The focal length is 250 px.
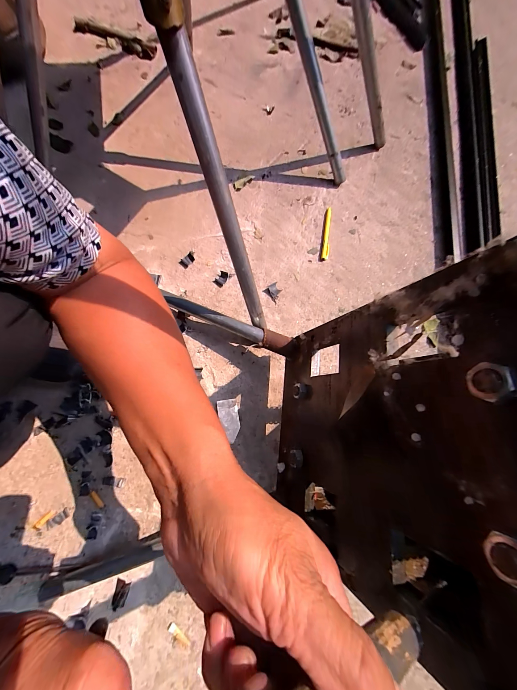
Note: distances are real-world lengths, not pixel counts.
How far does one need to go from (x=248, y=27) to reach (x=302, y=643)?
115.4 cm

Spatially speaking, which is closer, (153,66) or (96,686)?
(96,686)

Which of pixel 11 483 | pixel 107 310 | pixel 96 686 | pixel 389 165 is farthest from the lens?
pixel 389 165

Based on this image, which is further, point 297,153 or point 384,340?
point 297,153

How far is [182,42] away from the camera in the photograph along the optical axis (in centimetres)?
21.1

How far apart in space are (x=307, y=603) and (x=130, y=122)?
83.4 cm

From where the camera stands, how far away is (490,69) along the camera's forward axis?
0.658m

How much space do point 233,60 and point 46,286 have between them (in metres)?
0.823

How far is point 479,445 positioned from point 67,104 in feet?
3.027

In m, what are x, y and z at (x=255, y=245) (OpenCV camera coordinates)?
(-0.008, -0.212, 0.535)

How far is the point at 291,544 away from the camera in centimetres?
12.9

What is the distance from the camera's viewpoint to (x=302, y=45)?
410 millimetres

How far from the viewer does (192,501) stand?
0.472ft

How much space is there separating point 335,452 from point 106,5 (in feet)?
3.754

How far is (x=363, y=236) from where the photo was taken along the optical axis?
0.548 m

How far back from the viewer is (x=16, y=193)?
13.9cm

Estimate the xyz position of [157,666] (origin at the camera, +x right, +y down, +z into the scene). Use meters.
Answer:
(-0.147, 0.465, 0.364)

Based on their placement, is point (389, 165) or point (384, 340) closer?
point (384, 340)

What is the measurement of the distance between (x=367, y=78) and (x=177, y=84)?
0.469m

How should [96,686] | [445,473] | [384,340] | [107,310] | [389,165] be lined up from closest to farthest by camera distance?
[96,686], [445,473], [107,310], [384,340], [389,165]

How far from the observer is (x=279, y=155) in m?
0.581

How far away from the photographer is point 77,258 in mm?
185

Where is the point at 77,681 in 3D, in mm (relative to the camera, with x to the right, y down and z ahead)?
(-80, 149, 111)
